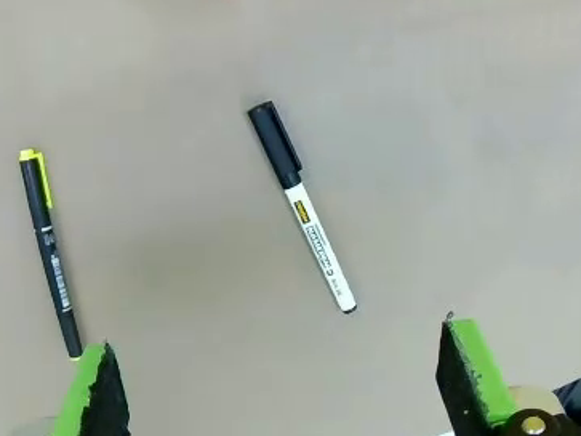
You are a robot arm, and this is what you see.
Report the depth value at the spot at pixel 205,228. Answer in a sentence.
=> Relative to the camera, the spot at pixel 205,228 sits at a depth of 34.2 centimeters.
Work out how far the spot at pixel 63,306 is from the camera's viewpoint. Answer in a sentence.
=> Along the camera's viewing axis, the spot at pixel 63,306 is 33.3 centimeters out.
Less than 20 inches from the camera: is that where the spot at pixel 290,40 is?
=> Yes
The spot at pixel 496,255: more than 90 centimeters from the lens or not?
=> No
